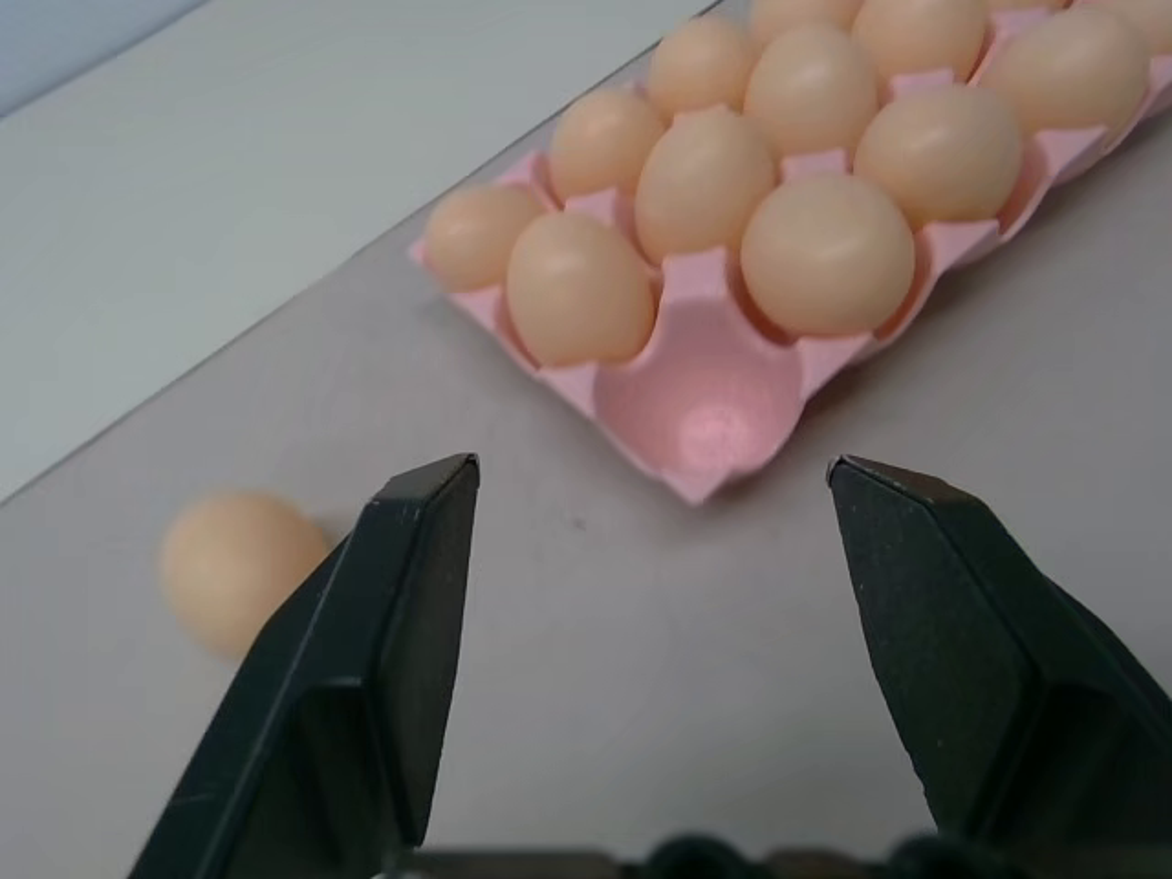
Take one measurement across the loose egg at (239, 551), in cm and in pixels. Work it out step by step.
Physical span ≈ 3.6 cm
Edges: (181, 622), (284, 498)
Span in the image = √((284 - 181)² + (622 - 498)²) = 161 px
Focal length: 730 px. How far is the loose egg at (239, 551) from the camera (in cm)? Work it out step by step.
Depth = focal length · physical span / span in the image = 730 · 3.6 / 161 = 16.3 cm
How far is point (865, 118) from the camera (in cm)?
19.8
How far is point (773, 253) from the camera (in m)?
0.166
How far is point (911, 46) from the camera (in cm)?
20.9
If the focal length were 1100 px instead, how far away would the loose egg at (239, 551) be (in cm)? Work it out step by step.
Depth = focal length · physical span / span in the image = 1100 · 3.6 / 161 = 24.6 cm
